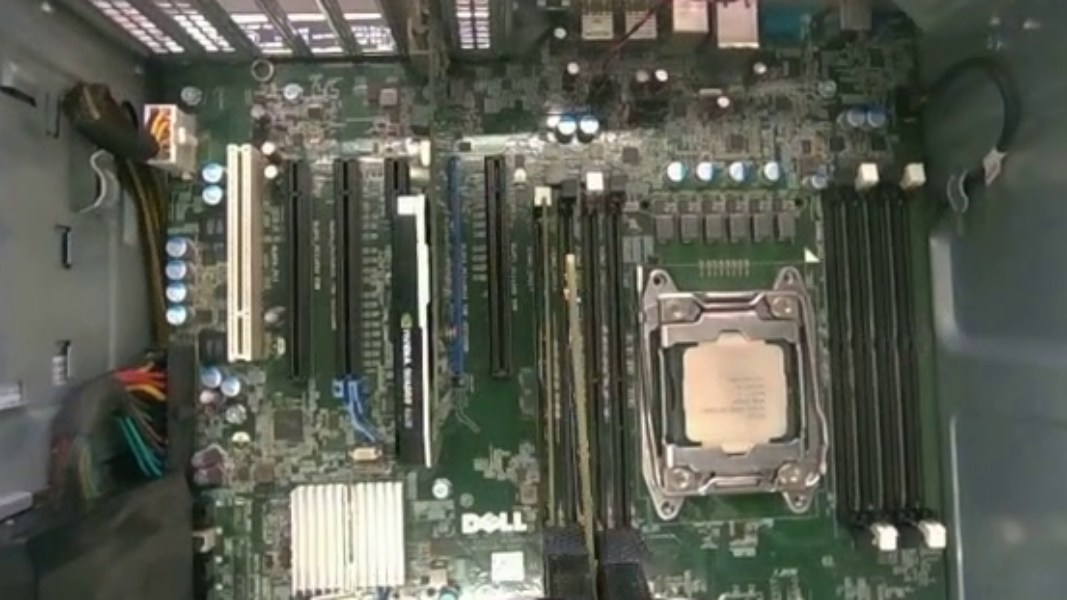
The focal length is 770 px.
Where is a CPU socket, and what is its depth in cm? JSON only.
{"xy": [732, 417], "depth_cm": 31.3}
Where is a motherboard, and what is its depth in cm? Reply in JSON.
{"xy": [514, 247], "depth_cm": 32.1}
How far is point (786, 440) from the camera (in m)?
0.316
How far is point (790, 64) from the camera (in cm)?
33.3
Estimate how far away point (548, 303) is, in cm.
31.8
